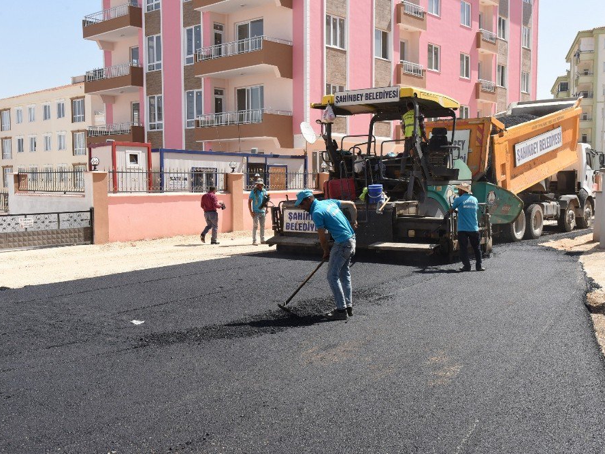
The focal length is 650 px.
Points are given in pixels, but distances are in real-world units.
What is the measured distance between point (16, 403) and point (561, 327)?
5611 millimetres

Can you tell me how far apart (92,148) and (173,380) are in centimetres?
1594

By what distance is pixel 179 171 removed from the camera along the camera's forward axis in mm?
19525

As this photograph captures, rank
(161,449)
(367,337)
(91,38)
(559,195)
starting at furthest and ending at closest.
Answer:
(91,38) → (559,195) → (367,337) → (161,449)

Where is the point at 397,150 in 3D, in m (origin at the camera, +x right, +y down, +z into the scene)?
(1.86, -1.50, 12.81)

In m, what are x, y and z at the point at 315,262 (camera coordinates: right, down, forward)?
(0.23, 0.64, 11.84)

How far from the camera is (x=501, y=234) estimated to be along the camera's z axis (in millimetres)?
15293

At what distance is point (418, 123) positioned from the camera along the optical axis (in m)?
11.8

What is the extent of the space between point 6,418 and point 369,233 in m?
8.00

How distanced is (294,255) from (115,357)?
709 centimetres

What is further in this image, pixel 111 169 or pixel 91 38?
pixel 91 38

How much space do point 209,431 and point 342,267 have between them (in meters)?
3.72

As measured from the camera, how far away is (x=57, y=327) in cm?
740

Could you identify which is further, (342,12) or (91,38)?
(91,38)

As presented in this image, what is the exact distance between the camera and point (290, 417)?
182 inches

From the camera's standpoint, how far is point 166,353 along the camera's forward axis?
6.30 m

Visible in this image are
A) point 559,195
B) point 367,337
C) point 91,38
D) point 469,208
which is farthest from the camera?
point 91,38

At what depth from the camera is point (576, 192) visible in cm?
1871

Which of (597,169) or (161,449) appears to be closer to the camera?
(161,449)

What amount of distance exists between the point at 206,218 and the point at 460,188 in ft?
24.2

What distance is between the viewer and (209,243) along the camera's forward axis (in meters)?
17.0

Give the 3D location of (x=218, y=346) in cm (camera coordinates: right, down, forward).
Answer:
(-84, 120, 651)

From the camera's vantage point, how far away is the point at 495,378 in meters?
5.47
